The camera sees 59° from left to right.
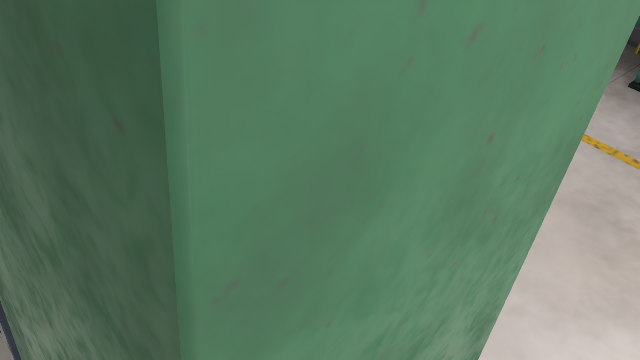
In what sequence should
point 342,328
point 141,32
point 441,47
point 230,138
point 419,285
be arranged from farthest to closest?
point 419,285 > point 342,328 > point 441,47 > point 230,138 > point 141,32

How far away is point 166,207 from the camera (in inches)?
9.31

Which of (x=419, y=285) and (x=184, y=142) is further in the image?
(x=419, y=285)

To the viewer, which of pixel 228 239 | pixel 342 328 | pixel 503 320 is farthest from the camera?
pixel 503 320

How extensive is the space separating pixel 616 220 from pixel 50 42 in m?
1.93

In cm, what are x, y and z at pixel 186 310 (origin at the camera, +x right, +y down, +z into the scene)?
(-6.4, 6.3, 27.3)

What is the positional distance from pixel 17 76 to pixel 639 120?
102.00 inches

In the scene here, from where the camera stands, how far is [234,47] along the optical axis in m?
0.20

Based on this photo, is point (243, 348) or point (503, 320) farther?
point (503, 320)

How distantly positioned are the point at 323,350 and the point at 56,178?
0.707 feet

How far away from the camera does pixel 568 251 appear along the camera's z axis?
1.70 metres

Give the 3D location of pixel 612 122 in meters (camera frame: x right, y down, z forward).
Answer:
(1.220, -0.240, 2.371)

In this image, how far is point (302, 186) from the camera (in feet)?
0.93

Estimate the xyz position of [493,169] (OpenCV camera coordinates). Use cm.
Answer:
(14.2, -0.9, 46.6)

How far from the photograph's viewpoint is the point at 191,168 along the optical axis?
8.73 inches

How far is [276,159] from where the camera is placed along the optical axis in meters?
0.26

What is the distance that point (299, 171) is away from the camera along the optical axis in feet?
0.90

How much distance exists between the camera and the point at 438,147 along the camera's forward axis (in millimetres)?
370

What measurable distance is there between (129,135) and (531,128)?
1.163 ft

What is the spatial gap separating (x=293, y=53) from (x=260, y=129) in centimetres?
3.4

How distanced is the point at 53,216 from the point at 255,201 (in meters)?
0.20

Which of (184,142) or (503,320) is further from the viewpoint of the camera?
(503,320)

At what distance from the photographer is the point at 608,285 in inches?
63.25
